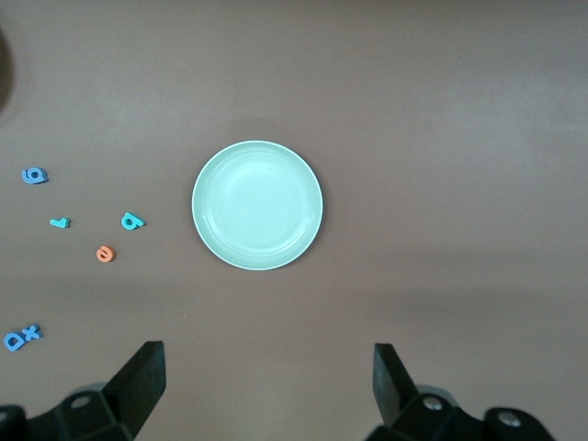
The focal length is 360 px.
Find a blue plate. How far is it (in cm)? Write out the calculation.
Position in the image: (255, 197)
Edge pixels: (192, 205), (322, 205)
Span in the image = 322 − 192 = 130 px
Actual span ≈ 19.8 cm
Depth = focal length × actual span ÷ span in the image = 360 × 19.8 ÷ 130 = 54.8 cm
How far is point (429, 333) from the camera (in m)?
0.588
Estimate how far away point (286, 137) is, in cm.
54.9
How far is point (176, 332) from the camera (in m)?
0.600
